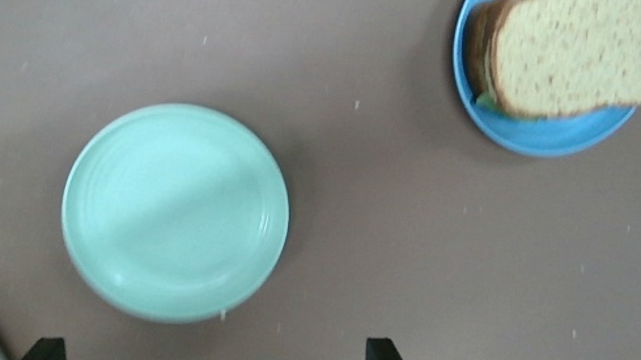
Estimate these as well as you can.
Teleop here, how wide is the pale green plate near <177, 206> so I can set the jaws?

Around 0.199 m, I'd say.

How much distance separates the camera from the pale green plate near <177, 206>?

About 0.465 m.

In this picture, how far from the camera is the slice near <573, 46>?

The slice near <573, 46> sits about 0.405 m away.

